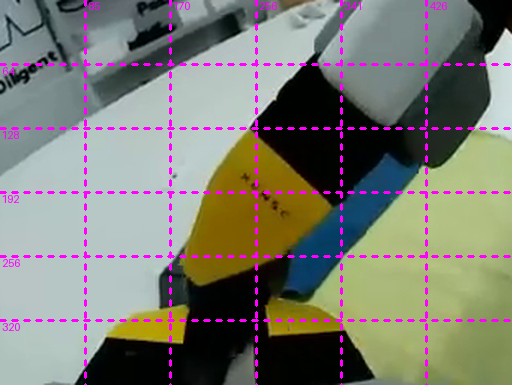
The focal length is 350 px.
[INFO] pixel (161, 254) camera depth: 39 cm
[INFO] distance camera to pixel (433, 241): 29 cm
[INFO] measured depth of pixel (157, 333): 9 cm
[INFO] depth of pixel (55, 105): 96 cm
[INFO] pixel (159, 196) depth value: 49 cm
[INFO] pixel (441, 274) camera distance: 26 cm
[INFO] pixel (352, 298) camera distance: 28 cm
